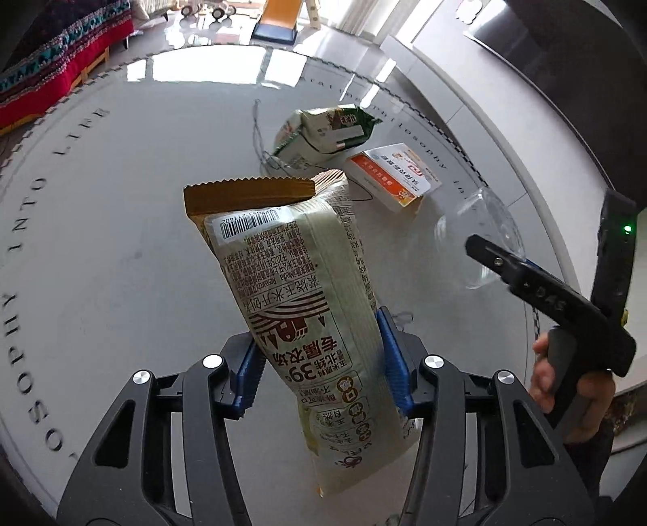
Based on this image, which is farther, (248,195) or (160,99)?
(160,99)

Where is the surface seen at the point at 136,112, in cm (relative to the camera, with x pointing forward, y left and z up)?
(17.5, 20.2, 15.6)

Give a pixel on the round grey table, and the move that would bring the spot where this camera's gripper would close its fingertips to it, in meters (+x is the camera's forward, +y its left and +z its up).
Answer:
[121, 251], offset (-0.002, 0.138, 0.040)

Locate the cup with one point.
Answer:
(487, 214)

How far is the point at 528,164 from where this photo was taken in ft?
3.297

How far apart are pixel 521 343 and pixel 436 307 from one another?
19.4 cm

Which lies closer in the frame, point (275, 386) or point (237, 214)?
point (237, 214)

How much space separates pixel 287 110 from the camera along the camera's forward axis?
10.06 inches

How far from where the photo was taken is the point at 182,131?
18.8 cm

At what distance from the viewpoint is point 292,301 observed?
0.268 feet

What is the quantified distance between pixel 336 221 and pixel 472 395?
0.078 metres

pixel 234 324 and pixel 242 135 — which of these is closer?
pixel 234 324

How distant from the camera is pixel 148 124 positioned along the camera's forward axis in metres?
0.176

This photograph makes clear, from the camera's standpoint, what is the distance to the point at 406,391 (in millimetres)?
70

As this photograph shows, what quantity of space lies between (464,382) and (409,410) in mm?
22

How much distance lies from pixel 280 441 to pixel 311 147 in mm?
218

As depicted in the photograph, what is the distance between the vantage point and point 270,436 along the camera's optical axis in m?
0.120

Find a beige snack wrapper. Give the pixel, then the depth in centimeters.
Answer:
[299,291], 8.2 centimeters

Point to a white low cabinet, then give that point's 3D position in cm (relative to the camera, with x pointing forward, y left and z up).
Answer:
(506, 105), at (105.0, -115.1, 97.1)

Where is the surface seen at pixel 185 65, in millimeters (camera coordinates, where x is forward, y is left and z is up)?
(233, 199, 274)

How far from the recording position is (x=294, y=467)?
0.115 metres
